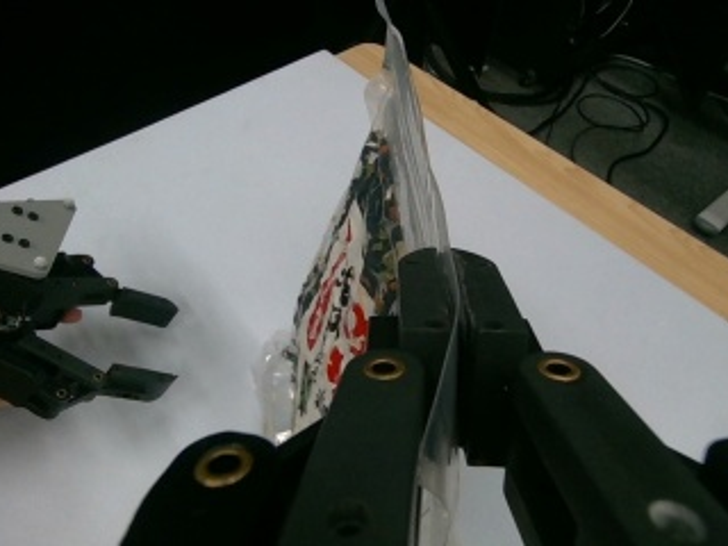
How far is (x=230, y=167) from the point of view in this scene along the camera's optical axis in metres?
0.488

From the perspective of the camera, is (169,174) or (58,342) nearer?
(58,342)

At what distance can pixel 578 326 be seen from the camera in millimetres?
371

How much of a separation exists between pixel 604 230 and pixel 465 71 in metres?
1.163

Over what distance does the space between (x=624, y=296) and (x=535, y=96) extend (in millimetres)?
1351

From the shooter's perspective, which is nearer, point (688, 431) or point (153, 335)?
point (688, 431)

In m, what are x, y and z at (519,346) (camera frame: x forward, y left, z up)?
(0.078, -0.025, -0.012)

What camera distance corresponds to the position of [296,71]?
577 millimetres

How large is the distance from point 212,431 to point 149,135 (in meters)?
0.328

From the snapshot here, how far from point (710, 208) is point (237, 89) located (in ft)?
4.082

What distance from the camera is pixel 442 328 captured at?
3.20 inches

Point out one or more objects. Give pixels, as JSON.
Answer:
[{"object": "film", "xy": [358, 296]}]

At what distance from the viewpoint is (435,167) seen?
0.479 metres

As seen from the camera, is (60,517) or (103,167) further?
(103,167)

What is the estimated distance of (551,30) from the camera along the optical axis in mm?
1438

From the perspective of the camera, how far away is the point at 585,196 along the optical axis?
0.475 meters

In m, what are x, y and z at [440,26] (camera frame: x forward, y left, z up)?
(1.418, -0.223, 0.718)

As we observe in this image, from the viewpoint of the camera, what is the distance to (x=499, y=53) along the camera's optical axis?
1628mm
